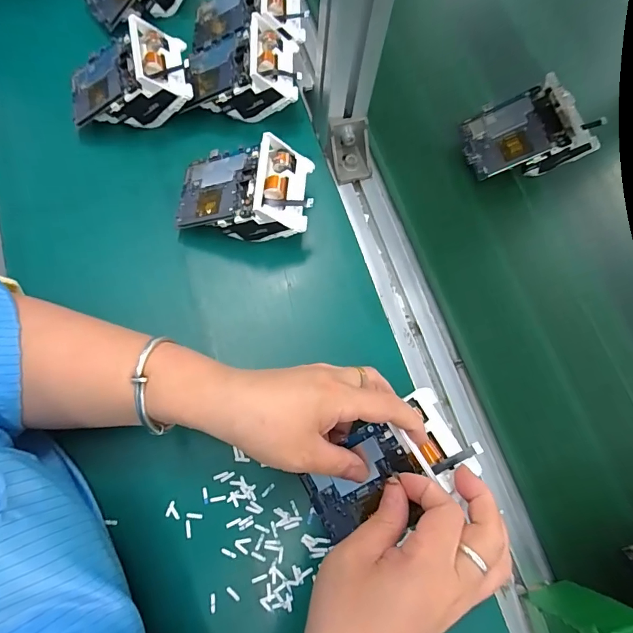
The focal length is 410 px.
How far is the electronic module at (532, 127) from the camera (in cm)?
40.1
